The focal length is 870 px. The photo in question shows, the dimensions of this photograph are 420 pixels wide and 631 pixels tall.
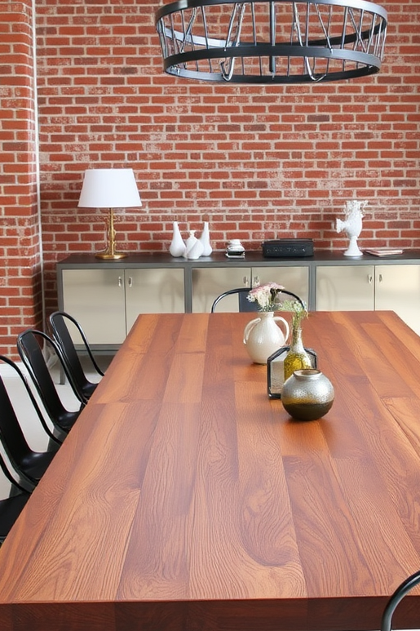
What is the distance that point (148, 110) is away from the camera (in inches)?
237

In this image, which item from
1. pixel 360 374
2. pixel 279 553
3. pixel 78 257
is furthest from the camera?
pixel 78 257

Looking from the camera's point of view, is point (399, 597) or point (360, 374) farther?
point (360, 374)

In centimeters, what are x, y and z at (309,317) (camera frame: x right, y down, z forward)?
(47, 1, 412)

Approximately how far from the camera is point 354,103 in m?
5.98

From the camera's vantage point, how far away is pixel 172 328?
390 centimetres

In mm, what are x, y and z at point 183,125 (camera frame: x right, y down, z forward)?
(-188, -1332, 6043)

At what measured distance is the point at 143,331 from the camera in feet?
12.5

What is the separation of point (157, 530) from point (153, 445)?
0.53 meters

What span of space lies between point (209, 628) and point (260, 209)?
15.8 feet

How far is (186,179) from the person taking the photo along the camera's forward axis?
6.12m

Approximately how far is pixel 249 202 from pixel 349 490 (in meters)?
4.33

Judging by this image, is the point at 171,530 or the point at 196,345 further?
the point at 196,345

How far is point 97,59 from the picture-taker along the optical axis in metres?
5.98

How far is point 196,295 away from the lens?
5759mm

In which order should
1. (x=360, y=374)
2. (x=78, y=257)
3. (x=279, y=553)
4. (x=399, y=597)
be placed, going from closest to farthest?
(x=399, y=597) < (x=279, y=553) < (x=360, y=374) < (x=78, y=257)

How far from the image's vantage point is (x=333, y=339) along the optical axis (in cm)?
361

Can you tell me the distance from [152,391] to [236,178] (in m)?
3.50

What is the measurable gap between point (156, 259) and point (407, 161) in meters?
1.90

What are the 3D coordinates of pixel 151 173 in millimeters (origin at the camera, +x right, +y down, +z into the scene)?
(-412, -1002, 6117)

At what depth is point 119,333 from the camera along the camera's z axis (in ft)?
18.9

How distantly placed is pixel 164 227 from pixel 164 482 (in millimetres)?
4253

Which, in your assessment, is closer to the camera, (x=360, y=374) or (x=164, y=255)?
(x=360, y=374)
